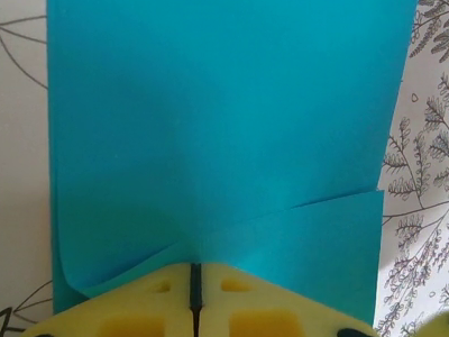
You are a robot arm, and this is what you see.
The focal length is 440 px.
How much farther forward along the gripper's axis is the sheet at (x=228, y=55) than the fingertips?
1.4 centimeters
